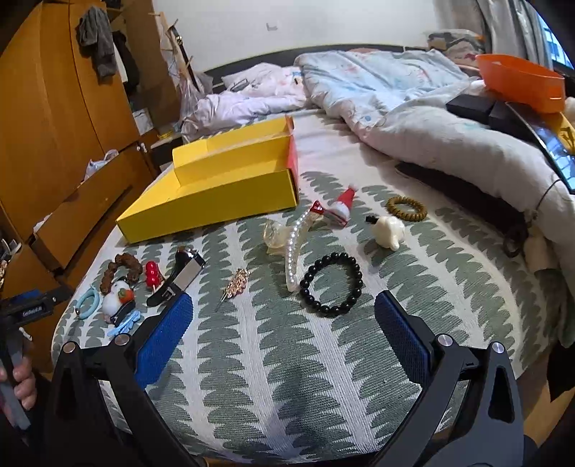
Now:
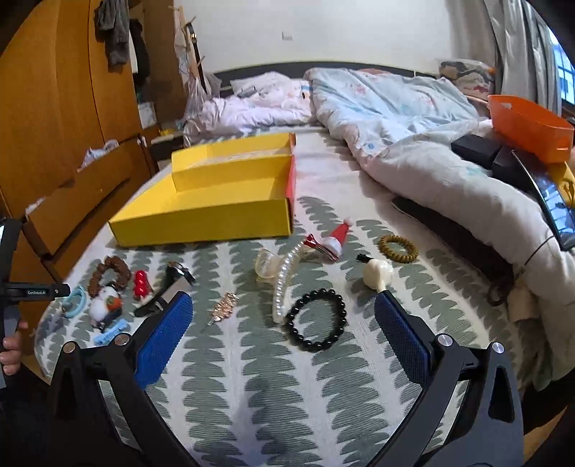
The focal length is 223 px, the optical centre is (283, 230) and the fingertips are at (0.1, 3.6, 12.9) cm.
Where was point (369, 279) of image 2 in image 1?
[381, 239]
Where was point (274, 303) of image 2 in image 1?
[287, 272]
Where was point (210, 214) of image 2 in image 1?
[216, 194]
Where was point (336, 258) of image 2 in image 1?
[345, 223]
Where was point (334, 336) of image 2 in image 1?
[352, 299]
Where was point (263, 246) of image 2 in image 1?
[271, 219]
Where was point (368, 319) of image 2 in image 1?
[385, 278]
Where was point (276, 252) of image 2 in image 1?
[284, 223]
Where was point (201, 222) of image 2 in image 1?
[207, 204]
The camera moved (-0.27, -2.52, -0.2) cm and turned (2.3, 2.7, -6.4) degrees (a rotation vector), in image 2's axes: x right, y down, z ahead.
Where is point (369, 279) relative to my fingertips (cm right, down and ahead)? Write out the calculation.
In image 1: (381, 239)
Lens distortion: too large to triangulate
Depth by eye ≈ 21.7 cm
Right of the camera ≈ 9.0 cm
Down from the camera ≈ 5.1 cm
From the fingertips = (right, down, depth) - fingertips = (9.0, 5.1, 21.7) - (0.1, 3.6, 12.9) = (8.9, 1.5, 8.8) cm
Between the fingers? no
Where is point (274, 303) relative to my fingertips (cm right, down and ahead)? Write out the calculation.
In image 1: (287, 272)
Lens distortion: too large to triangulate
Depth by eye ≈ 21.5 cm
Right of the camera ≈ -0.9 cm
Down from the camera ≈ 7.3 cm
From the fingertips = (right, down, depth) - fingertips = (-0.9, 7.3, 21.5) - (0.1, 3.6, 12.9) = (-1.0, 3.7, 8.6) cm
Between the fingers? no
